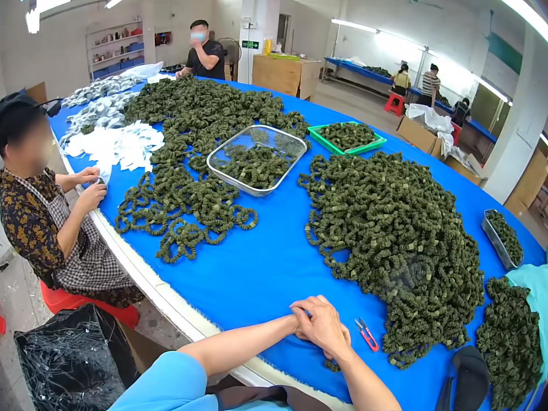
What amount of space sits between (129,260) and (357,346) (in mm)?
637

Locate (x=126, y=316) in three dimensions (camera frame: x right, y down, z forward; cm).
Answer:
(-77.2, 59.3, 86.7)

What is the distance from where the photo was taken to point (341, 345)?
0.341m

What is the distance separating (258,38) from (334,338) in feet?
13.120

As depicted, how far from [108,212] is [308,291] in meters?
0.682

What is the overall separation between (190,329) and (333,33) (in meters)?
10.111

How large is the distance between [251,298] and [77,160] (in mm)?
1080

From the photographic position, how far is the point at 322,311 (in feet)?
1.223

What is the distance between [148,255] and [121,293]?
0.526 metres

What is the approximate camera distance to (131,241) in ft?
1.769

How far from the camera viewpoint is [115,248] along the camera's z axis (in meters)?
0.509

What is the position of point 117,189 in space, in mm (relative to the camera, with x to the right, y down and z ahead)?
(-603, -59, 698)

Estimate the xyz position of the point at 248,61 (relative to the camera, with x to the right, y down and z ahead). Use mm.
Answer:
(-412, -2468, 3193)

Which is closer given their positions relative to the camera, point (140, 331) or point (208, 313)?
point (208, 313)

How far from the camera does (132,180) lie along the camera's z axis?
0.750 metres

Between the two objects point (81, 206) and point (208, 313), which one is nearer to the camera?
point (208, 313)

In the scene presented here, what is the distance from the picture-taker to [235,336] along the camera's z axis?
366mm

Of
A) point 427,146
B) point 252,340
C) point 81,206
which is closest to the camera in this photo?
point 252,340

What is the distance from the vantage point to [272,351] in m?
0.396

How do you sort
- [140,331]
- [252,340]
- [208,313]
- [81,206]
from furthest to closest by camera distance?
[140,331]
[81,206]
[208,313]
[252,340]

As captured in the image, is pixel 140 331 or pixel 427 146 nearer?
pixel 140 331

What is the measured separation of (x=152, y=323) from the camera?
1.022 metres

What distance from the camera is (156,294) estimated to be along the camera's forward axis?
448mm
